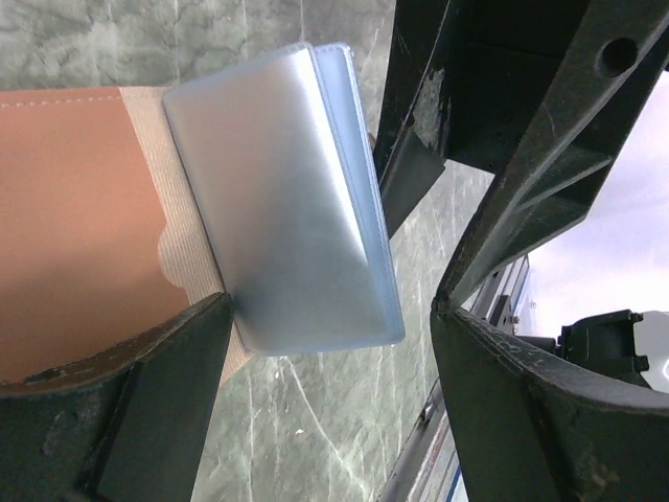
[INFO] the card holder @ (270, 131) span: 0.099 m
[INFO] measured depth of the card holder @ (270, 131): 0.127 m
